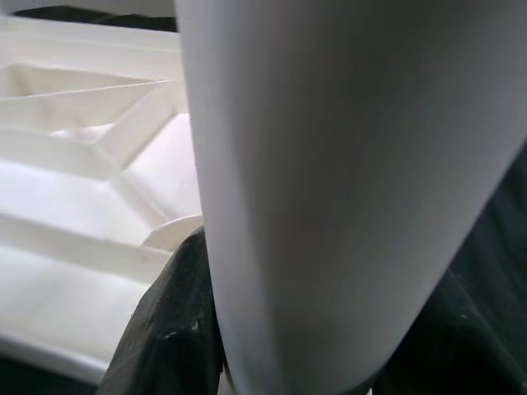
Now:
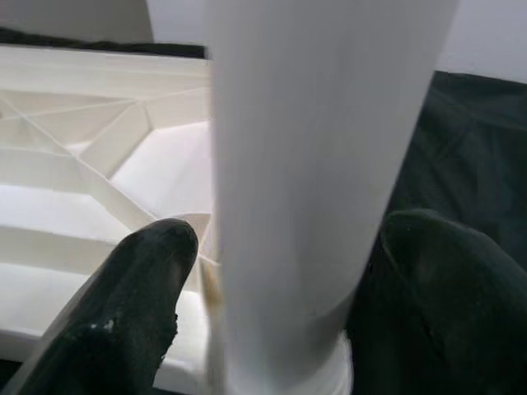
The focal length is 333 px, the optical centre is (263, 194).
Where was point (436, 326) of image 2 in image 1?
on the gripper
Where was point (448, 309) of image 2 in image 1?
on the gripper
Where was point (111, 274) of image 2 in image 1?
on the gripper
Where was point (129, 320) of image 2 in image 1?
on the gripper
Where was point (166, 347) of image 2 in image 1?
on the gripper
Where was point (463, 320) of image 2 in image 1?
on the gripper
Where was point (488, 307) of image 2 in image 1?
on the gripper
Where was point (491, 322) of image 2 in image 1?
on the gripper
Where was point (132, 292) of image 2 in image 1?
on the gripper
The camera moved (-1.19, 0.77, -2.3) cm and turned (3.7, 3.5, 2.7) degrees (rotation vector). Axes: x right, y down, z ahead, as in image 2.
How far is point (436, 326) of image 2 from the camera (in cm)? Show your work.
Same point in image 1: it moves with the camera, so can't triangulate
Estimated depth ≈ 7.3 cm
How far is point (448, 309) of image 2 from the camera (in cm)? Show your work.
Same point in image 1: it moves with the camera, so can't triangulate
Estimated depth ≈ 7.1 cm
